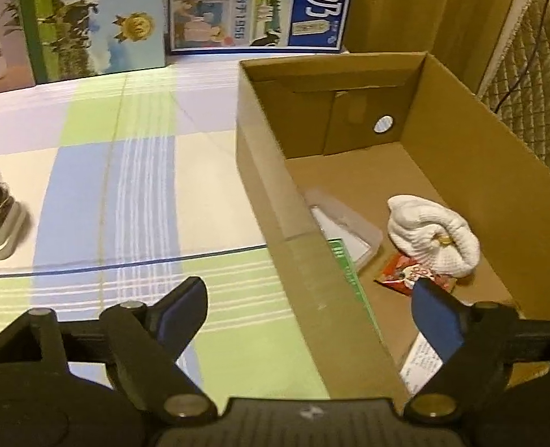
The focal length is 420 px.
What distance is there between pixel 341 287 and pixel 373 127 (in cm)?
29.7

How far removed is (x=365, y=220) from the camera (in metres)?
0.416

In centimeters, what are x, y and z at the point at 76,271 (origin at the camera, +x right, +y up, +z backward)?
(-17.9, -4.6, -35.1)

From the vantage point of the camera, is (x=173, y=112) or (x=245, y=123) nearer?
(x=245, y=123)

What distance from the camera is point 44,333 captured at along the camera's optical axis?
8.3 centimetres

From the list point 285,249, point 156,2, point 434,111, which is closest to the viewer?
point 285,249

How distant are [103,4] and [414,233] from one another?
46.8 centimetres

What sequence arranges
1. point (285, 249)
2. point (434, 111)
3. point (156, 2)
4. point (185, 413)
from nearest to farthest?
point (185, 413)
point (285, 249)
point (434, 111)
point (156, 2)

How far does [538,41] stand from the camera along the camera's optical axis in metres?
0.658

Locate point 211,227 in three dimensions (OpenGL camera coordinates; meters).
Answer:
(-0.061, -0.004, -0.398)

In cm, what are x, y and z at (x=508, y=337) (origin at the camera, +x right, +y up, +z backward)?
(5.1, -2.7, -8.1)

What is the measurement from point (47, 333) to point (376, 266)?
13.11 inches

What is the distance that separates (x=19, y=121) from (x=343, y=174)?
41.9 cm

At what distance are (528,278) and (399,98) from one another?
24.1 centimetres

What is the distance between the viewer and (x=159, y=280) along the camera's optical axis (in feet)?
1.170

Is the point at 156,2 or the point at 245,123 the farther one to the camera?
the point at 156,2

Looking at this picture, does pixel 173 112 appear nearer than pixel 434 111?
No

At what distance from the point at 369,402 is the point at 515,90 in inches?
34.90

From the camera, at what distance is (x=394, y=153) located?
0.486m

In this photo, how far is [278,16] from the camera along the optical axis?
0.577 meters

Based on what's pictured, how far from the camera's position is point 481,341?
80 millimetres

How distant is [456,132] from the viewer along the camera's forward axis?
39.8cm

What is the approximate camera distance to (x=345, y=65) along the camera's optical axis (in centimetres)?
38.5
